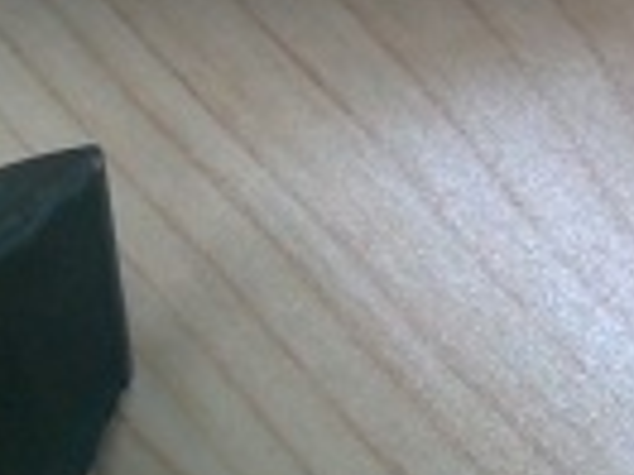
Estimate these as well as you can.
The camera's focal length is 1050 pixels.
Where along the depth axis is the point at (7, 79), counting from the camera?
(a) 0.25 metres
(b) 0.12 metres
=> (b)
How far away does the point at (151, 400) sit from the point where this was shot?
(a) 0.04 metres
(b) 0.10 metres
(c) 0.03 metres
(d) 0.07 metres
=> (b)
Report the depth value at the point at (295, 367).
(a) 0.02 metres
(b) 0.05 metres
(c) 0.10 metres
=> (c)
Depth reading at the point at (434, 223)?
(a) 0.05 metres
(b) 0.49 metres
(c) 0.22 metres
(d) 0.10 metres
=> (d)
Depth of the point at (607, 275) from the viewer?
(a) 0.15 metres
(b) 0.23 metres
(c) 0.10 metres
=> (c)
